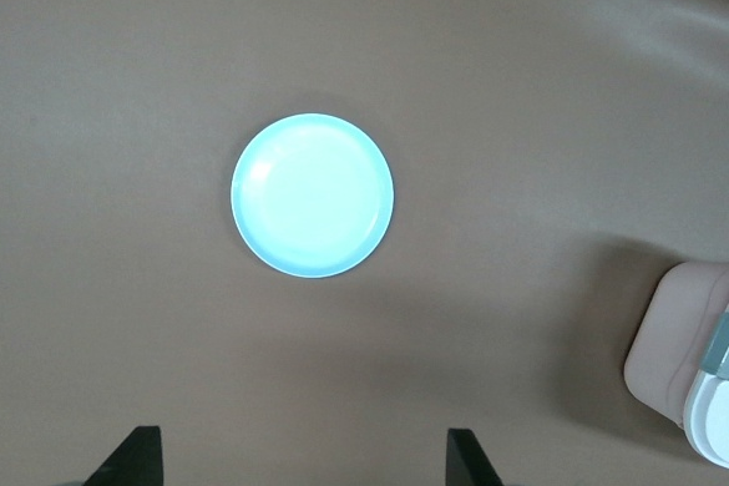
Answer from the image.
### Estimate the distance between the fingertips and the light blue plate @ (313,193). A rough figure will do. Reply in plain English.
Right now, the light blue plate @ (313,193) is 43 centimetres from the gripper tips.

